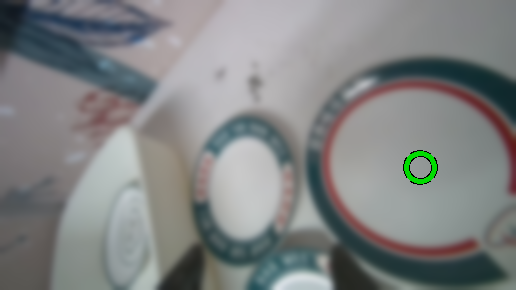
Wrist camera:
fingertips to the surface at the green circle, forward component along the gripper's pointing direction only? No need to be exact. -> 3 inches.
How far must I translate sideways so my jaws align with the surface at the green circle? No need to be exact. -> It's 5 inches to the right.
